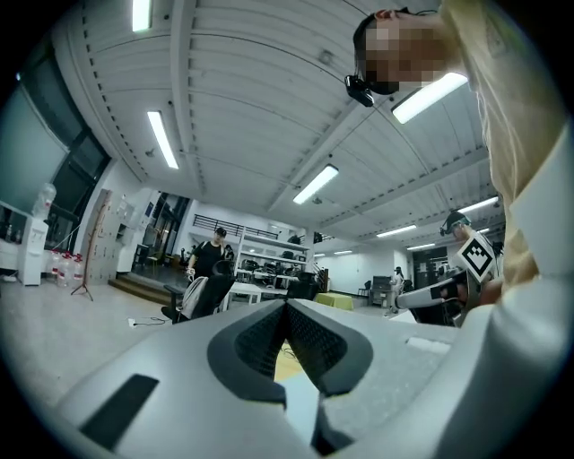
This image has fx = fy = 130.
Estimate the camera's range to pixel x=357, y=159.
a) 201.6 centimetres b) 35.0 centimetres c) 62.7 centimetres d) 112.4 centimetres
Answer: a
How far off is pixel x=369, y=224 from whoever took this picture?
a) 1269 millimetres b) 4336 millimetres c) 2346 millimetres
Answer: b
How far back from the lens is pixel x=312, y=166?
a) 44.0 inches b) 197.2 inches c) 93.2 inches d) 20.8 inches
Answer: c
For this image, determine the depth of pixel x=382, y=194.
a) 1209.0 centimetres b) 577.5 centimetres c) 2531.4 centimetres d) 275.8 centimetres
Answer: d
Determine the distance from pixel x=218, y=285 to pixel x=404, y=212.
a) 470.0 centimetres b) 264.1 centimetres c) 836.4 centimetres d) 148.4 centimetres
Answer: a
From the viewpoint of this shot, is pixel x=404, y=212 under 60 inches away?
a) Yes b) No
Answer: b
